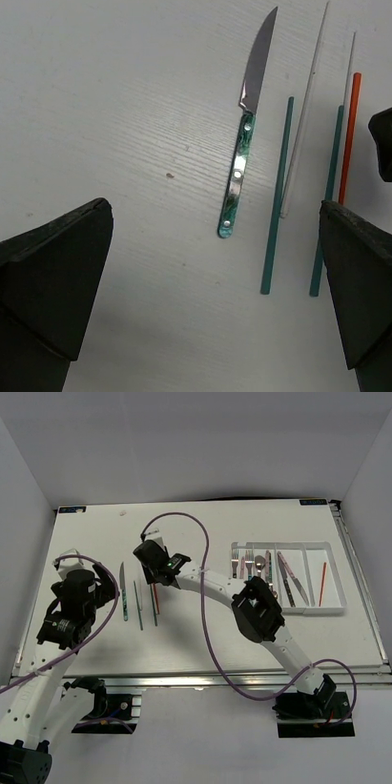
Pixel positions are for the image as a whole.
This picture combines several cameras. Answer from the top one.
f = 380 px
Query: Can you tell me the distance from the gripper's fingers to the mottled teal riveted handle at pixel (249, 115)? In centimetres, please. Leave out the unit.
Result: 21.6
